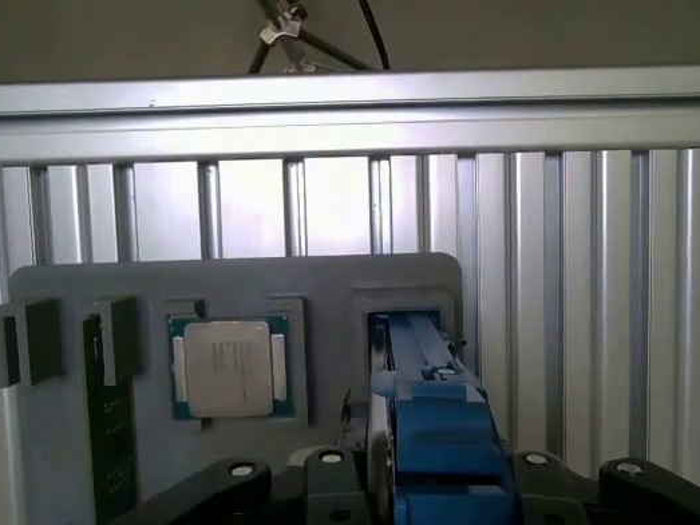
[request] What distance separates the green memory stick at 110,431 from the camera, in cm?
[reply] 23.3 cm.
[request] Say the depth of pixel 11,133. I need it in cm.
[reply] 24.9 cm.
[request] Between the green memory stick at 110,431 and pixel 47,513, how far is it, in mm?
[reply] 62 mm.
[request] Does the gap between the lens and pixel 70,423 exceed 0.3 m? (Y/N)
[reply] N.
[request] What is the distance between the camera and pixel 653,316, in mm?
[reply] 239 mm.
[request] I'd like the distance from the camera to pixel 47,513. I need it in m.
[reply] 0.253 m.
